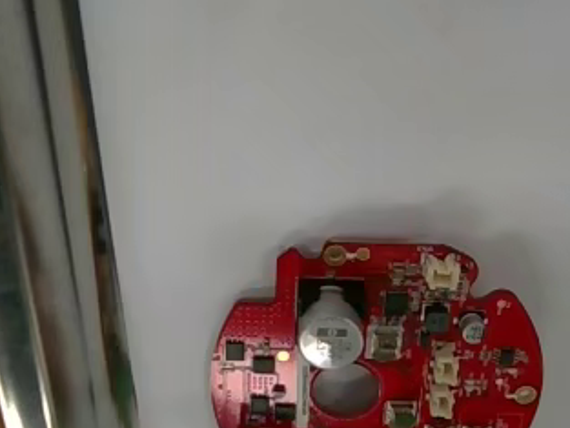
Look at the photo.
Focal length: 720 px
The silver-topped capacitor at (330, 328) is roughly 0.6 inches across.
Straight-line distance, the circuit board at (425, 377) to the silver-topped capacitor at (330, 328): 1.6 inches.
